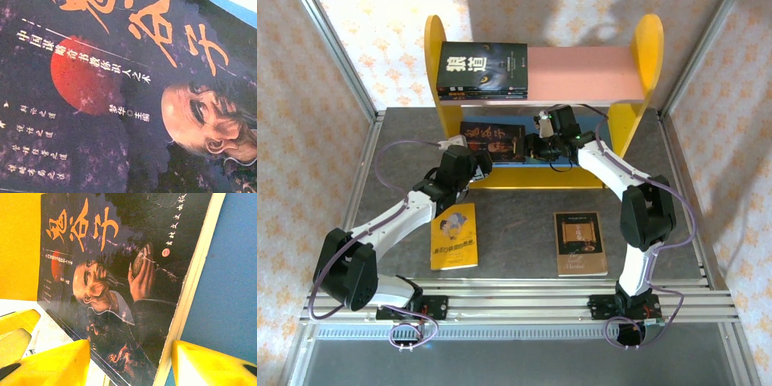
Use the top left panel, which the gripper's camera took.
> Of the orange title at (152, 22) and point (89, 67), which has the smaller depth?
point (89, 67)
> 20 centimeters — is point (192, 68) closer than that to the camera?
yes
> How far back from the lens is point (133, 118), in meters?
0.139 meters
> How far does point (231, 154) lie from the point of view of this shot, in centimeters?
15.8 centimeters
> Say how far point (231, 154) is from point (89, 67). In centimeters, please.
8.7 centimeters
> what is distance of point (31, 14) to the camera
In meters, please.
0.130 meters
